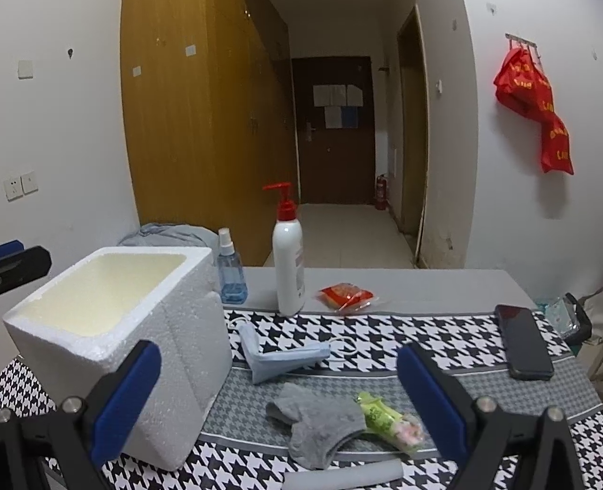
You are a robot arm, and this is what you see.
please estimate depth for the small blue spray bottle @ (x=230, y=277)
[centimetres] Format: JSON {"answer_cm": 46.8}
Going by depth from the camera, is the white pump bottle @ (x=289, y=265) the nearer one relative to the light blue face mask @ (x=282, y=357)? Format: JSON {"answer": false}
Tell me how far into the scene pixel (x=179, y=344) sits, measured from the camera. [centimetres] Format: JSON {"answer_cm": 21.8}
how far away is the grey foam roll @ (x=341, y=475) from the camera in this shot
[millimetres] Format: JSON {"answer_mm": 192}
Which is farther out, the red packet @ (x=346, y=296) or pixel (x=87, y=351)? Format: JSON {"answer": "red packet @ (x=346, y=296)"}
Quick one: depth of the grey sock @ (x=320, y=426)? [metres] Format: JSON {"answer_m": 0.229}
